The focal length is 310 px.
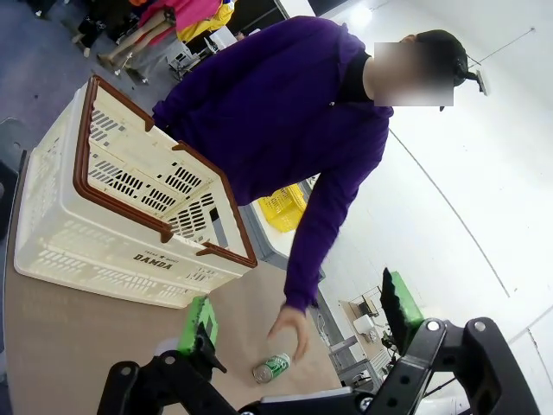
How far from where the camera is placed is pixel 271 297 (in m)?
1.075

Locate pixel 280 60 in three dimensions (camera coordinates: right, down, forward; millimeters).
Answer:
(6, -391, 739)

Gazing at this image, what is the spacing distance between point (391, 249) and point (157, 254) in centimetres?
425.3

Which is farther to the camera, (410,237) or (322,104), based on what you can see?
(410,237)

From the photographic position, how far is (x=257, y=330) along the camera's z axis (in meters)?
0.861

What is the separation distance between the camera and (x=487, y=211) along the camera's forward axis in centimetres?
375.3

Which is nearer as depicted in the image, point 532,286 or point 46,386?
point 46,386

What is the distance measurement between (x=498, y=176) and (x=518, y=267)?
1353mm

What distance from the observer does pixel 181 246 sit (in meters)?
0.437

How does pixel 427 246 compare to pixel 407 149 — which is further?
pixel 407 149

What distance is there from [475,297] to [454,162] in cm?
199.6

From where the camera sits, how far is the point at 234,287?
0.888m

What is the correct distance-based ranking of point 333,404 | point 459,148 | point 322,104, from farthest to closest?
point 459,148
point 322,104
point 333,404

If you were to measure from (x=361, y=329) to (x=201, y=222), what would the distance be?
90.51 inches

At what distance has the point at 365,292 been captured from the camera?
4233 millimetres

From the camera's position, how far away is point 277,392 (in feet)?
2.435

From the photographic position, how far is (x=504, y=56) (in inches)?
158.29

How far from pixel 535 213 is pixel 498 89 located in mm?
2163

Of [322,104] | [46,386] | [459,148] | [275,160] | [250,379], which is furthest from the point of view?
[459,148]

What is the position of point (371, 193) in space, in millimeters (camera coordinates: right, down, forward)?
(1432, -296, 4622)

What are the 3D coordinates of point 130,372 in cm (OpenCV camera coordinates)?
(-4.9, 5.3, 8.7)

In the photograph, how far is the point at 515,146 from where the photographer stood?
12.226 feet

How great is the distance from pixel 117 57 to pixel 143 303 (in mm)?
2953
